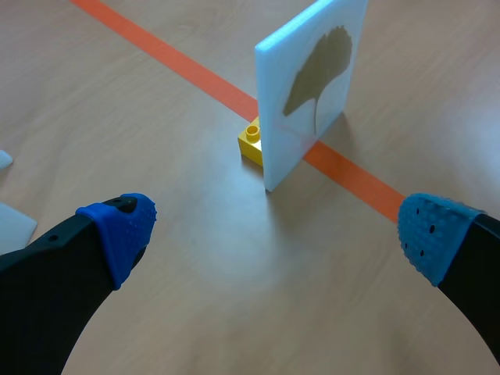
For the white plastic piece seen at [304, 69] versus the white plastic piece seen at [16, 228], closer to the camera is the white plastic piece seen at [304, 69].
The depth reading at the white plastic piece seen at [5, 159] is 22.8 cm.
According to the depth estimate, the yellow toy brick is 19.9 cm from the camera.
